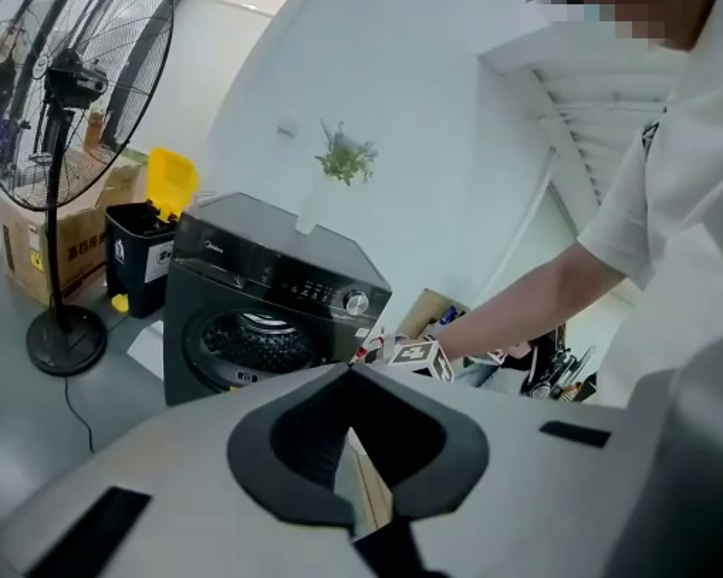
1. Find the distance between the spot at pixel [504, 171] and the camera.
51.9 in.
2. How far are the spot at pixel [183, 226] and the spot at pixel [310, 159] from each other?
33.3 in.
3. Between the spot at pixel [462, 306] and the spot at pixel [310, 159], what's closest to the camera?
The spot at pixel [310, 159].
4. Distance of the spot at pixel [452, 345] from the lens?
13.2 in.
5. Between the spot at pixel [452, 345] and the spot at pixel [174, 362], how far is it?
31.8 in.
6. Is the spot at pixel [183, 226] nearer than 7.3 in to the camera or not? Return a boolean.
False
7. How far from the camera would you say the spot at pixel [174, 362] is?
22.0 in.
